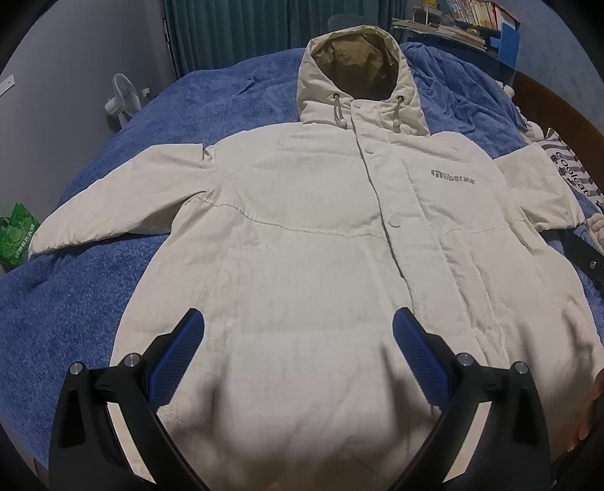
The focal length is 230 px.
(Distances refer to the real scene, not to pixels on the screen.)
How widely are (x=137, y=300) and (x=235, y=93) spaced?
0.725 metres

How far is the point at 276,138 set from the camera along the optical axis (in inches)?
14.74

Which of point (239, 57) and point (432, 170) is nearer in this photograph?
point (432, 170)

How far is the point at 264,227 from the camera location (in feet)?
0.875

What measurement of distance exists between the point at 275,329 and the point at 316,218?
14.7cm

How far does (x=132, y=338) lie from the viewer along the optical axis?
0.453 feet

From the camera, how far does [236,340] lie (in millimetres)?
157

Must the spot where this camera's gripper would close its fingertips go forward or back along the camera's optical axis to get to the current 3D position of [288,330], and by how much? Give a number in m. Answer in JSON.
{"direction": "forward", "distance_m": 0.034}

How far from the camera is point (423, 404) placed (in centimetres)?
11.6

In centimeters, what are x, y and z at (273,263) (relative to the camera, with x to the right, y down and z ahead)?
(-2.6, 1.6, 22.0)

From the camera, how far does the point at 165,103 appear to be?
0.622 metres

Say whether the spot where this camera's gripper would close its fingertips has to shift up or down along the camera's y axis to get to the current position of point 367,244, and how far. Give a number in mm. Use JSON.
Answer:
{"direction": "up", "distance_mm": 37}

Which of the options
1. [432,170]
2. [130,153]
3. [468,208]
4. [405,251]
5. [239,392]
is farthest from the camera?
[130,153]

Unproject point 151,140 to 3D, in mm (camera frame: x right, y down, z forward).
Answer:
(-342, -244, 413)

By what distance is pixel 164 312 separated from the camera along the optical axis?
0.160 meters

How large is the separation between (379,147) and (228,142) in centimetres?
27.2

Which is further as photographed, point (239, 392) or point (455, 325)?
point (455, 325)

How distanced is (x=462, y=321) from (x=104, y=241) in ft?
1.386

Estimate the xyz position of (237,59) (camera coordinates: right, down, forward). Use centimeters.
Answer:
(-64.0, -189.9, 172.9)

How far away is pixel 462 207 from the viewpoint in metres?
0.272

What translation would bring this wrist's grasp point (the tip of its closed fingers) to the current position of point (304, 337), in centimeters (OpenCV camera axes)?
(0.3, 3.1, 3.0)

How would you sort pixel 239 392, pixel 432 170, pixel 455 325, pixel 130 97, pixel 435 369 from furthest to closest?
pixel 130 97 > pixel 432 170 > pixel 455 325 > pixel 239 392 > pixel 435 369

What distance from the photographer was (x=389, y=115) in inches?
14.67

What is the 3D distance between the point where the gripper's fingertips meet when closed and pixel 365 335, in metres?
0.064

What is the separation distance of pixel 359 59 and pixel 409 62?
0.566 m

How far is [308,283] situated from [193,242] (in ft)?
0.401

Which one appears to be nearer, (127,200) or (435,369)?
(435,369)
